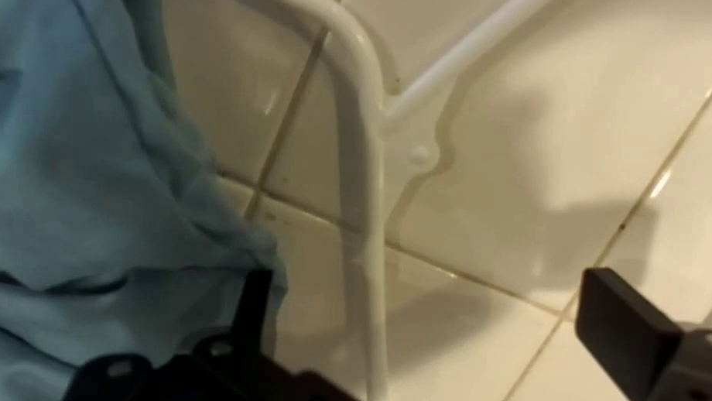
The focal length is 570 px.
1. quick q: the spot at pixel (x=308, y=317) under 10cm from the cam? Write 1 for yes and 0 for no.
0
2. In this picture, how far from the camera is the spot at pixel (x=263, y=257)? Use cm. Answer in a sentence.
From the lens, the spot at pixel (x=263, y=257) is about 14.8cm away.
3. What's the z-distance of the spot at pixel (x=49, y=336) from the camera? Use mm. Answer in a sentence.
The spot at pixel (x=49, y=336) lies at roughly 150mm from the camera.
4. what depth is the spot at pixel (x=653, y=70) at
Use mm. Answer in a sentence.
The distance between the lens and the spot at pixel (x=653, y=70) is 170mm.
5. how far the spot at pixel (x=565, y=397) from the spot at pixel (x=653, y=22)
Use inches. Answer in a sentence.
The real-world distance between the spot at pixel (x=565, y=397) and the spot at pixel (x=653, y=22) is approximately 5.1in.
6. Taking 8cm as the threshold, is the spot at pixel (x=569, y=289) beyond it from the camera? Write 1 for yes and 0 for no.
1
